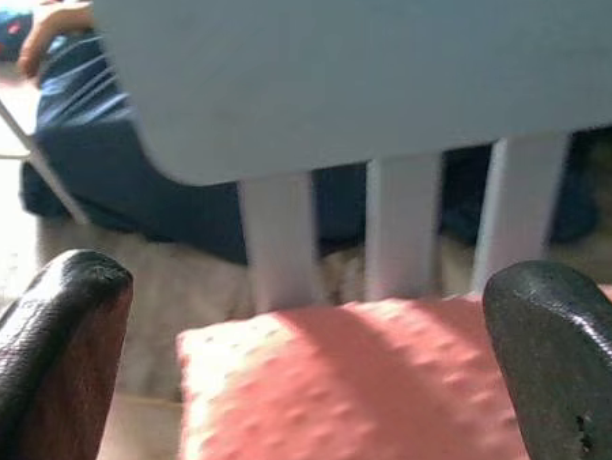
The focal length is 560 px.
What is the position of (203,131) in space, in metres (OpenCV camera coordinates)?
(-0.061, -0.058, 0.332)

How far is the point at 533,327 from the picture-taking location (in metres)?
0.08

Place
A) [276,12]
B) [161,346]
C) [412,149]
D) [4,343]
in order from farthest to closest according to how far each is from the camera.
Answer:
[161,346]
[412,149]
[276,12]
[4,343]

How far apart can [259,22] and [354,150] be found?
0.10 metres

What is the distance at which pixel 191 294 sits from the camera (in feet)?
2.78

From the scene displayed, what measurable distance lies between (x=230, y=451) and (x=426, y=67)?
0.25m

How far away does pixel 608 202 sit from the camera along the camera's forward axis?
3.144ft

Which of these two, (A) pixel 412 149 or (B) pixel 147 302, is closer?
(A) pixel 412 149

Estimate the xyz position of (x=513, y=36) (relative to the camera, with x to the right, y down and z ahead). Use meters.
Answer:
(0.120, -0.111, 0.333)

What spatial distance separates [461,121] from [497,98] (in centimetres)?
2.5

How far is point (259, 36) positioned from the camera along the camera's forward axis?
0.30m

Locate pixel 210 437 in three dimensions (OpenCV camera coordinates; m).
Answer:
(-0.059, 0.129, 0.335)

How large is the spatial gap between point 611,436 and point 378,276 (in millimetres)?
366

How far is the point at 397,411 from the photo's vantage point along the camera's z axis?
33.2cm

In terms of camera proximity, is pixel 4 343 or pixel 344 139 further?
pixel 344 139

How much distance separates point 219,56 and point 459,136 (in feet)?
0.53

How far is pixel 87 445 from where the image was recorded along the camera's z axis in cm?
7.9

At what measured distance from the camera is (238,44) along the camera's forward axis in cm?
30.5

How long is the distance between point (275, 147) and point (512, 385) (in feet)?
0.89

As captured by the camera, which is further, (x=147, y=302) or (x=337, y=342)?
(x=147, y=302)

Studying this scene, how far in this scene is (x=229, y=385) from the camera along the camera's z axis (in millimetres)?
358

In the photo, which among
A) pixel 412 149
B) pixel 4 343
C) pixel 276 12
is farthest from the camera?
pixel 412 149

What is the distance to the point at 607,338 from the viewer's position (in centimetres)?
7.0
